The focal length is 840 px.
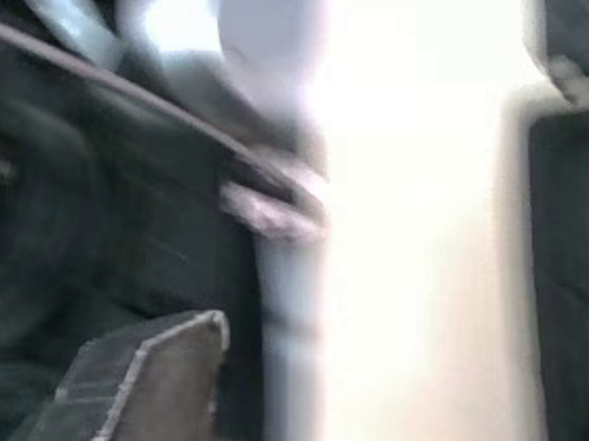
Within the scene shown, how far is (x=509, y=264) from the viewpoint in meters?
0.17

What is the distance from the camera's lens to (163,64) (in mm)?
352

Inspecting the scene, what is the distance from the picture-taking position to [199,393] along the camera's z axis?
0.303 feet

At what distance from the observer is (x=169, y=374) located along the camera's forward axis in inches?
3.23

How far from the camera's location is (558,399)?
0.14 meters

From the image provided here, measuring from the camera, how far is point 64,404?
7.0 centimetres

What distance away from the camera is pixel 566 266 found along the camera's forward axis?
0.15 metres
